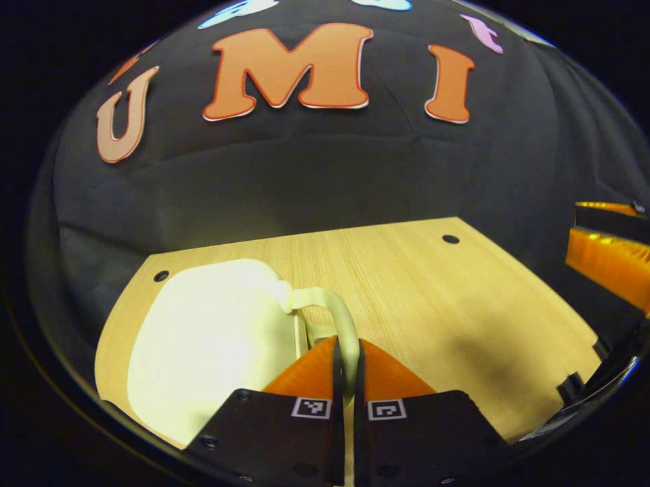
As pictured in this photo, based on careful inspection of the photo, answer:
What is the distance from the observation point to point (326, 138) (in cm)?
44.3

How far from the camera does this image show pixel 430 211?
62.4cm

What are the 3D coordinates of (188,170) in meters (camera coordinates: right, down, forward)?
(-0.355, -0.210, 0.438)

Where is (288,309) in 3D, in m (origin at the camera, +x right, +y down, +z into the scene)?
(-0.034, 0.068, 0.185)

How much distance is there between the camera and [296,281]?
469 millimetres

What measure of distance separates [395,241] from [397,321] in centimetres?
28.1

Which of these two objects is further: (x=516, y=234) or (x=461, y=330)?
(x=516, y=234)

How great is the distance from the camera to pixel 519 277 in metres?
0.379

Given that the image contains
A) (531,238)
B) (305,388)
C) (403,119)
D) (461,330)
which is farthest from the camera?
(531,238)

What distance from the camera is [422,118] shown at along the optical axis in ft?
1.365

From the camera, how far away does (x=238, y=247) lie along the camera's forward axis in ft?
1.961

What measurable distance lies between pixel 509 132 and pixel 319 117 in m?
0.638

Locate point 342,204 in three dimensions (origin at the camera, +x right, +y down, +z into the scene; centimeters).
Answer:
(4.8, -12.1, 57.4)

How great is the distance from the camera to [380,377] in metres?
0.086

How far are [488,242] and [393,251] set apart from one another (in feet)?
1.069

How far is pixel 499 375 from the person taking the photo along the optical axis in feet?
0.656

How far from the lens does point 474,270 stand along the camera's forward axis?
43.2 centimetres

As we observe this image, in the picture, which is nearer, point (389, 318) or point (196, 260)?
point (389, 318)

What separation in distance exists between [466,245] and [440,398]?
0.591m

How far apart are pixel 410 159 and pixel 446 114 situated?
19.0 cm

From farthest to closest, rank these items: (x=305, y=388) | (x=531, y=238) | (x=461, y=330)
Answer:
(x=531, y=238)
(x=461, y=330)
(x=305, y=388)

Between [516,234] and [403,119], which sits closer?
[403,119]

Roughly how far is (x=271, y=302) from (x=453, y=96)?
2.178ft
